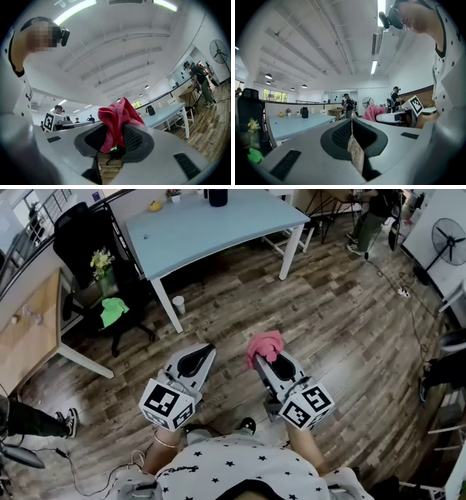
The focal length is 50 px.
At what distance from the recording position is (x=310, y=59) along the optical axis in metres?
2.812

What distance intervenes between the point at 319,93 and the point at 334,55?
3968mm

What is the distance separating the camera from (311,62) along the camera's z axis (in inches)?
124.30

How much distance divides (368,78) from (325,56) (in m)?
3.426

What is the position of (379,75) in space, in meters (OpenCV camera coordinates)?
(2.376, -1.307, 4.010)

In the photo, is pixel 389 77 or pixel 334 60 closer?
pixel 334 60

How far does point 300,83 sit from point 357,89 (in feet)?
23.443

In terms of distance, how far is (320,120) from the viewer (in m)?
0.879

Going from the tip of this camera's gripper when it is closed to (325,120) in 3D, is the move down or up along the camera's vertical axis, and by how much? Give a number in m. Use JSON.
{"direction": "down", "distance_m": 0.504}

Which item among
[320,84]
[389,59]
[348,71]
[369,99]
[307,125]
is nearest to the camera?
[307,125]

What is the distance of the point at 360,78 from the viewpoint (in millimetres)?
4348

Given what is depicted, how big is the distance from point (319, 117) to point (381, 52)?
11.386 feet

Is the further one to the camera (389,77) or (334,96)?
(334,96)

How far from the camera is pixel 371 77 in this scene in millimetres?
4152

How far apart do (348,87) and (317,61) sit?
3087 millimetres

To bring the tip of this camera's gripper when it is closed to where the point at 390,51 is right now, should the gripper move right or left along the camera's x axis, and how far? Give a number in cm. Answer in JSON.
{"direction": "right", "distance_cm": 188.3}

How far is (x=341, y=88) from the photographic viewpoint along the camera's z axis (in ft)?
15.050

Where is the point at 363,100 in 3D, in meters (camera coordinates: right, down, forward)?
(0.898, 0.608, 3.650)

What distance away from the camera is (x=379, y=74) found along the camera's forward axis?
157.73 inches

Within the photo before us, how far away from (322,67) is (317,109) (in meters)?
3.587

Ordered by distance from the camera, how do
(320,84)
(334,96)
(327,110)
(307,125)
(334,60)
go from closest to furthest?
(307,125) < (327,110) < (334,60) < (320,84) < (334,96)

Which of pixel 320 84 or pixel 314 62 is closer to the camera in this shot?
pixel 314 62

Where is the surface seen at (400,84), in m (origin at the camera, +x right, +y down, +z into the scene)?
(2.801, -0.414, 2.386)

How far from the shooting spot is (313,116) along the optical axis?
1063 millimetres

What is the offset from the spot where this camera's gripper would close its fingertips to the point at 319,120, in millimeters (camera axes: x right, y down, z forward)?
(-578, 483, 759)

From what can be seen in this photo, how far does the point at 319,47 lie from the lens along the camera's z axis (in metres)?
2.014

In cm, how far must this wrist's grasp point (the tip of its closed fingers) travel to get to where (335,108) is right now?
295.5
